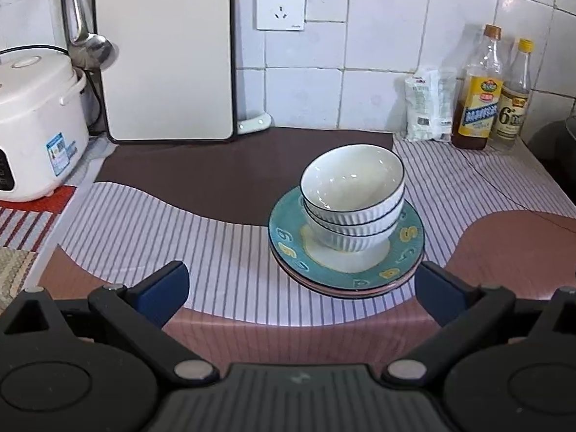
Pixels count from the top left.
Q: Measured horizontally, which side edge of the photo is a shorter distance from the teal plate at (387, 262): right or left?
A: right
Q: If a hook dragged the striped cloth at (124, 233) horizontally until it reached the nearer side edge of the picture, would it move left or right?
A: left
